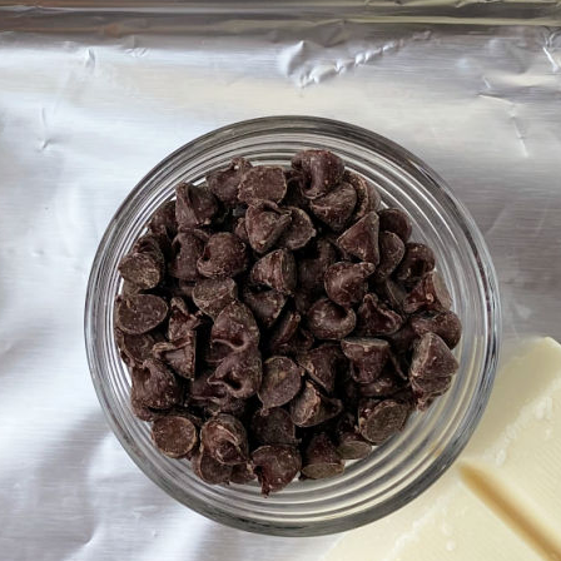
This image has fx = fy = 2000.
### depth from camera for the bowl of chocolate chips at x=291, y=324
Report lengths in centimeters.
Depth: 47.3 cm.

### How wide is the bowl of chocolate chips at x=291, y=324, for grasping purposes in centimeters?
Around 10.0 cm across.

